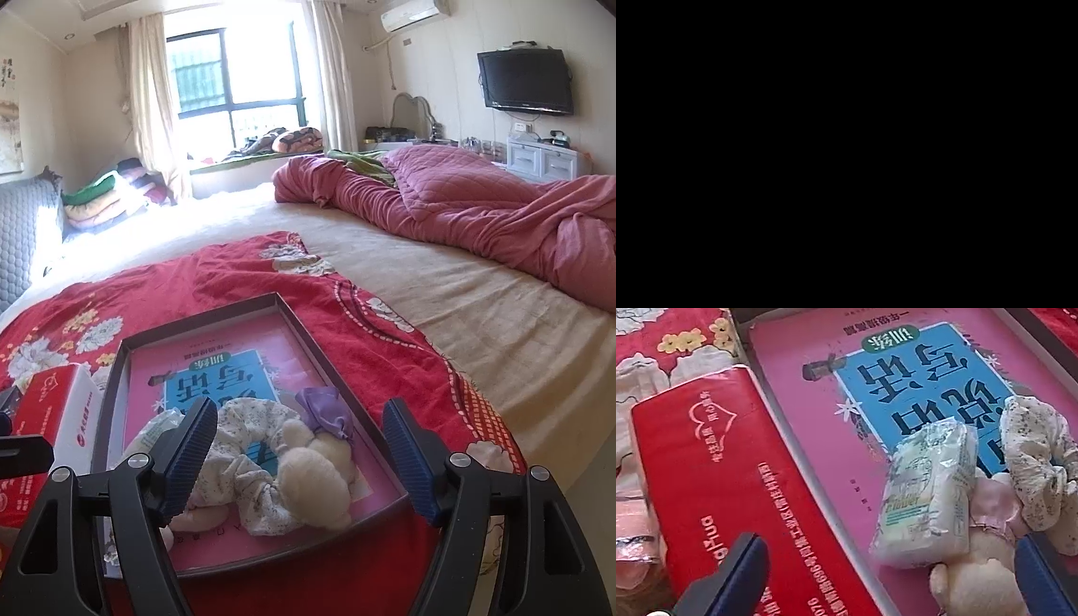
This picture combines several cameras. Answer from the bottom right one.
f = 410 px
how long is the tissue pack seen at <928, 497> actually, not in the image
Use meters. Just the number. 0.082
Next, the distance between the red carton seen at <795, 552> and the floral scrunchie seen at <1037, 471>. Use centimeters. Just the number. 13.9
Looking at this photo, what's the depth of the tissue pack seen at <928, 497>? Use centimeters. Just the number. 20.1
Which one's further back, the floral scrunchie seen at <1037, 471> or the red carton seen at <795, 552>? floral scrunchie
